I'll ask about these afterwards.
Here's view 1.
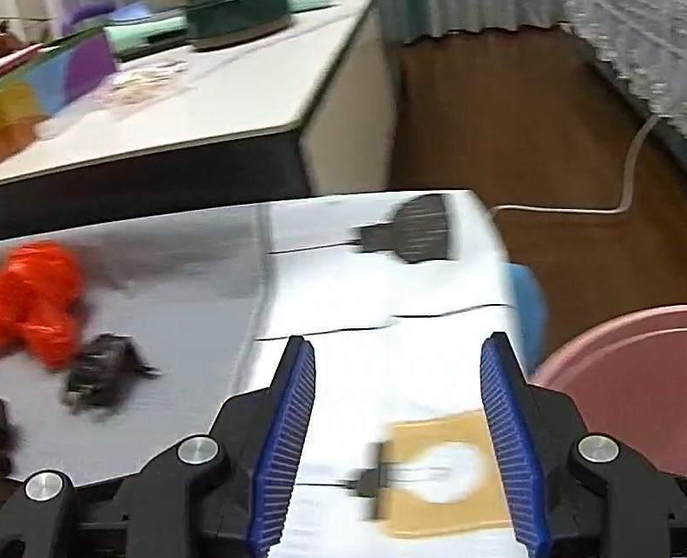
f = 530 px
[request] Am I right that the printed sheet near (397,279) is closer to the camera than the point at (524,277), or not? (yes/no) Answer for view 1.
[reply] yes
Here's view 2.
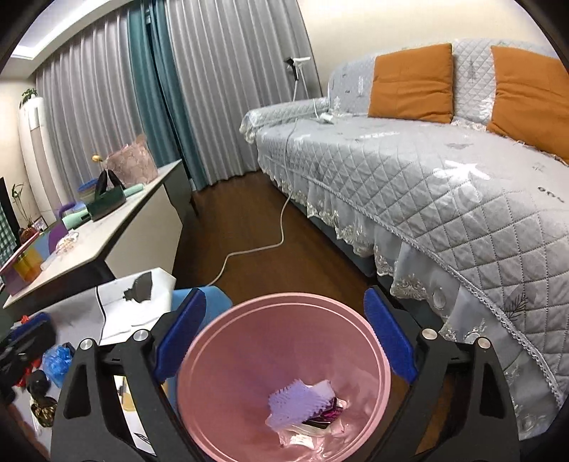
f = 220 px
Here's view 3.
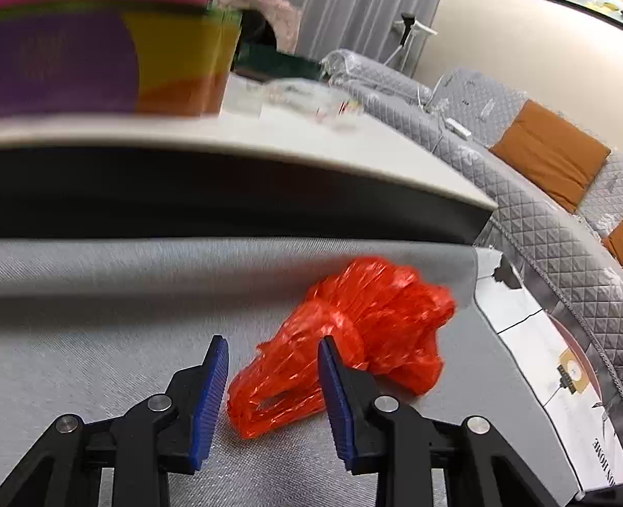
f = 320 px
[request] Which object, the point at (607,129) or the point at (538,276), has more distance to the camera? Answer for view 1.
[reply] the point at (607,129)
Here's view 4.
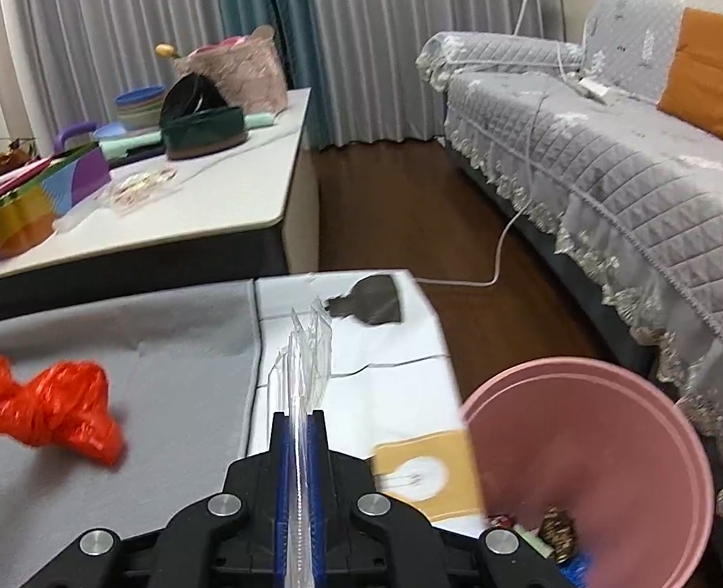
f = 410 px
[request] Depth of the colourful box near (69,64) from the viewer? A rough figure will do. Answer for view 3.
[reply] 11 centimeters
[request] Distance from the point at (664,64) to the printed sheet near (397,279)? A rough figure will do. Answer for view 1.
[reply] 81 centimeters
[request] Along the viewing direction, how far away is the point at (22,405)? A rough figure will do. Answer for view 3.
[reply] 9 centimeters
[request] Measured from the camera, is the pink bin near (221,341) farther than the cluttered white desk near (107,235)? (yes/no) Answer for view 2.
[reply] no
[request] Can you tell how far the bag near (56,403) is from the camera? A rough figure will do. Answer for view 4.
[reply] 22 centimeters
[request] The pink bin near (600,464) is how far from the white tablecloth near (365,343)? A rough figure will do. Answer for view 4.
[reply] 30 centimeters
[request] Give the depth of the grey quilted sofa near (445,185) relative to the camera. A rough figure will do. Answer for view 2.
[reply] 24 centimeters
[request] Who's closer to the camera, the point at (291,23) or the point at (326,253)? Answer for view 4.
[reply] the point at (326,253)
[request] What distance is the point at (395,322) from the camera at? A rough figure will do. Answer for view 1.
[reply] 29 centimeters
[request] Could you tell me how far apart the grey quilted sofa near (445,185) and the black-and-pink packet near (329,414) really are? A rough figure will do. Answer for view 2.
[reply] 44 centimeters
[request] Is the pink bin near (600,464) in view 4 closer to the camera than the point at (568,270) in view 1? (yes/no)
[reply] yes
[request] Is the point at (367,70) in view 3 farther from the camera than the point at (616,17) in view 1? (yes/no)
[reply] yes
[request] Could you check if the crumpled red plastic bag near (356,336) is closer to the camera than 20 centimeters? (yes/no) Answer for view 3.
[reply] yes
